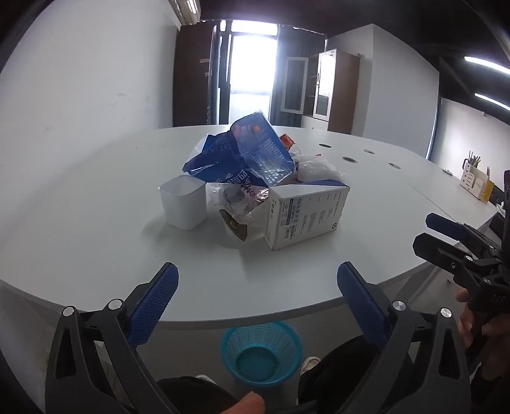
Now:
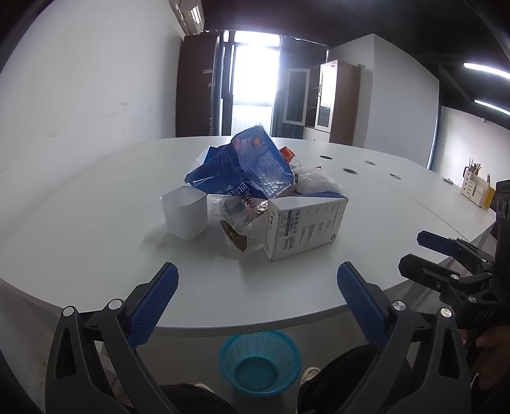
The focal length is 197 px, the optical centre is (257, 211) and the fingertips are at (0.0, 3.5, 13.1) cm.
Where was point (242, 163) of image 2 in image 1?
[242, 150]
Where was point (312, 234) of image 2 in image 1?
[314, 223]
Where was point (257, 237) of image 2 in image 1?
[258, 226]
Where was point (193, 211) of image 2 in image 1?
[191, 201]
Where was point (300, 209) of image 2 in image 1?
[301, 197]
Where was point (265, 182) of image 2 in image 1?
[265, 170]
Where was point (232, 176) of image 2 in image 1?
[232, 164]
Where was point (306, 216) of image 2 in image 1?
[307, 205]
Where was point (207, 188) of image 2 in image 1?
[205, 176]
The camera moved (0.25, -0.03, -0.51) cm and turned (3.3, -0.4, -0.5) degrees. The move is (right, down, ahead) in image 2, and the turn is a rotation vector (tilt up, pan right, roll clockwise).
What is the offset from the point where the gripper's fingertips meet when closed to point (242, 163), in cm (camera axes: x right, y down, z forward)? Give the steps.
In image 1: (242, 150)
Lens distortion: small
With the camera's turn undone = (242, 150) rotated by (-3.3, 0.4, 0.5) degrees = (244, 162)
Disparity in x = 244 − 242 = 2 px, too small to triangulate
Estimated depth ≈ 24.7 cm
Right of the camera = (x − centre x) × depth / focal length = (242 − 257) × 24.7 / 197 = -1.9 cm
Down from the camera = (y − centre y) × depth / focal length = (163 − 211) × 24.7 / 197 = -6.0 cm
From the fingertips = (right, down, depth) − fingertips = (-1.9, -6.0, 24.7) − (0.0, 3.5, 13.1) = (-1.9, -9.5, 11.6) cm
Between the fingers? no
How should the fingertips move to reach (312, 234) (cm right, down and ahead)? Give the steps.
In image 1: (314, 223)
Lens distortion: small
With the camera's turn undone = (314, 223) rotated by (-3.3, 0.4, 0.5) degrees = (316, 235)
Disparity in x = 316 − 312 = 4 px, too small to triangulate
Estimated depth ≈ 26.0 cm
Right of the camera ≈ 7.6 cm
Down from the camera ≈ 3.2 cm
From the fingertips = (right, down, depth) − fingertips = (7.6, 3.2, 26.0) − (0.0, 3.5, 13.1) = (7.6, -0.3, 12.9) cm
Between the fingers? no
